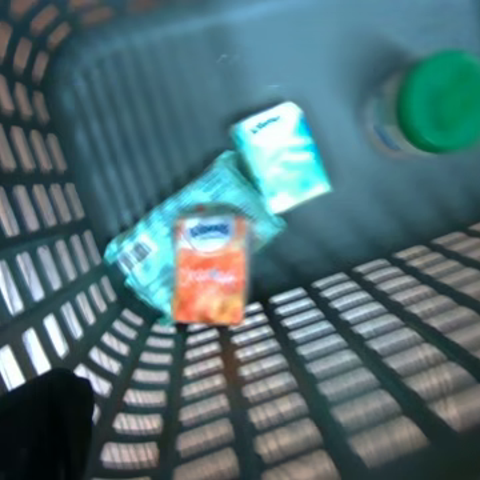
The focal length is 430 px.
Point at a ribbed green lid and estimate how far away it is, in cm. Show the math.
Position in the image: (446, 95)
Edge pixels: (447, 51), (447, 151)
Size in pixels = 151 - 51 = 100 px
Physical size ~ 6.5 cm
Distance from the camera = focal length * physical size / size in pixels = 430 * 6.5 / 100 = 27.9 cm
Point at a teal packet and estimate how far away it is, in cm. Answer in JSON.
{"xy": [142, 252], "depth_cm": 32.2}
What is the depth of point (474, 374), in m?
0.194
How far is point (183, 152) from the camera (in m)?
0.340
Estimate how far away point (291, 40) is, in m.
0.346
